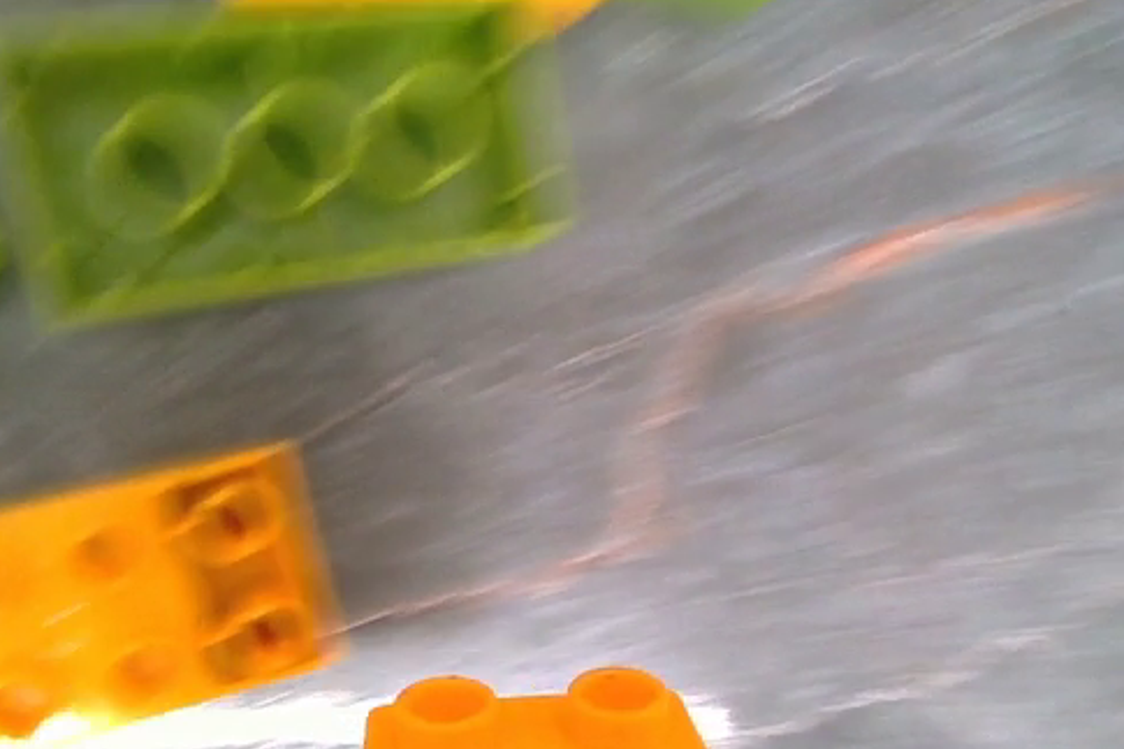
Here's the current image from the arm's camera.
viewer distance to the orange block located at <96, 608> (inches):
4.6
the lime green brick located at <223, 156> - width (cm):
3.2
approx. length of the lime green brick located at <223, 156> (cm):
7.7
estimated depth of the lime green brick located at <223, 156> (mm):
111
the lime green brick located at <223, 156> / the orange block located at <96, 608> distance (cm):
5.9
